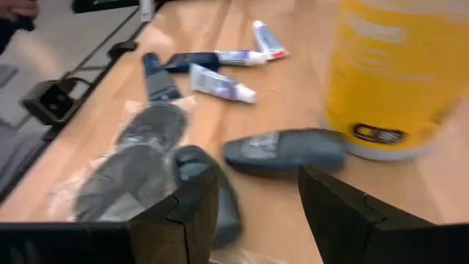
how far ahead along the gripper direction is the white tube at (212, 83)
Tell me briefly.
227 millimeters more.
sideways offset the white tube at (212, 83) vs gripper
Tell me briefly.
For the white tube at (212, 83): 42 millimeters left.
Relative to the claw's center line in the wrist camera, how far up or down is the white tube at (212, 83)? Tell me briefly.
5 millimeters up in the tool frame.
